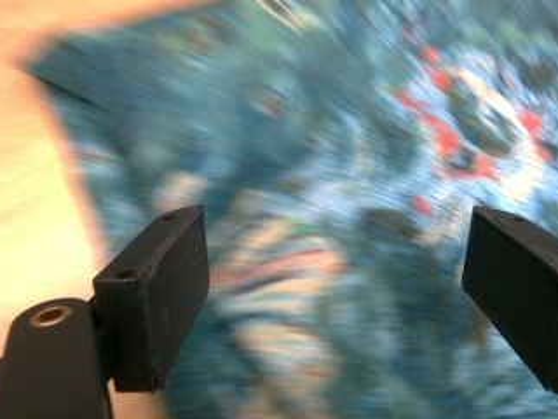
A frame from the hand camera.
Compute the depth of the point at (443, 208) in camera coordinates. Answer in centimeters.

13.6 centimeters

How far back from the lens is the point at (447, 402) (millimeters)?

109 millimeters

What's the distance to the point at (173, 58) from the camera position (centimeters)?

15.0 centimeters

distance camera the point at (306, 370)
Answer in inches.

4.4 inches

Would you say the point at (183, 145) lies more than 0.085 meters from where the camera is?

yes

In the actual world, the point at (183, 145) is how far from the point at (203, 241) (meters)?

0.055 meters

